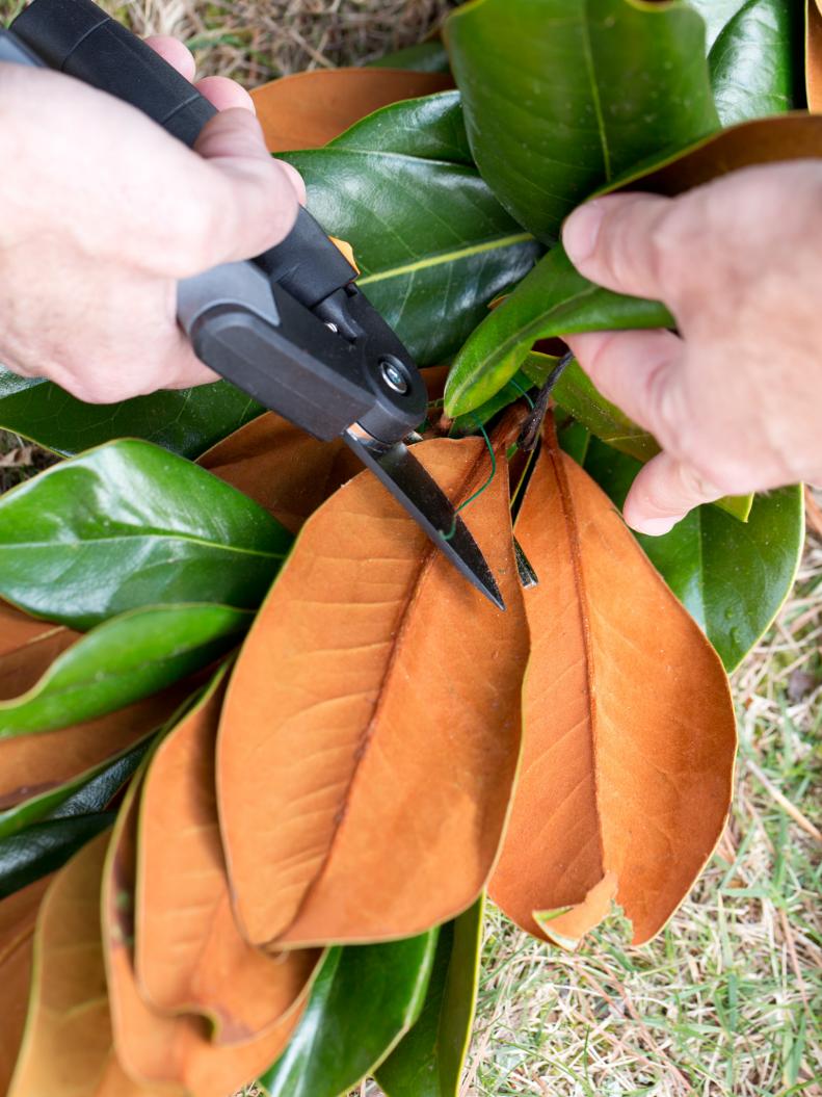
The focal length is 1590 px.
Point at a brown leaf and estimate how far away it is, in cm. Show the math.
Pixel: (608, 727)
Opposite edges: (552, 442), (635, 942)
Size in pixels = sqrt((635 - 552)**2 + (942 - 442)**2) = 507 px
Physical size ~ 15.4 cm
Depth = focal length * physical size / size in pixels = 1590 * 15.4 / 507 = 48.3 cm
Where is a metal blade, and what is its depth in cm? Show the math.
Pixel: (426, 505)
Opposite edges: (359, 426), (503, 609)
Size in pixels = sqrt((503 - 359)**2 + (609 - 426)**2) = 233 px
Physical size ~ 6.7 cm
Depth = focal length * physical size / size in pixels = 1590 * 6.7 / 233 = 45.7 cm
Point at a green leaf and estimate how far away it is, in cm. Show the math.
Pixel: (418, 221)
Opposite edges: (367, 119), (470, 330)
Size in pixels = sqrt((470 - 367)**2 + (330 - 119)**2) = 235 px
Physical size ~ 7.7 cm
Depth = focal length * physical size / size in pixels = 1590 * 7.7 / 235 = 52.1 cm
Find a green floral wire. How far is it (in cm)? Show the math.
Pixel: (478, 490)
Opposite edges: (449, 540), (489, 439)
Size in pixels = sqrt((489 - 449)**2 + (540 - 439)**2) = 109 px
Physical size ~ 3.1 cm
Depth = focal length * physical size / size in pixels = 1590 * 3.1 / 109 = 45.2 cm
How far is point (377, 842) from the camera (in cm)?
42.2
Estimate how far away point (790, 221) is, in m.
0.356
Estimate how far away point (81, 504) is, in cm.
43.9
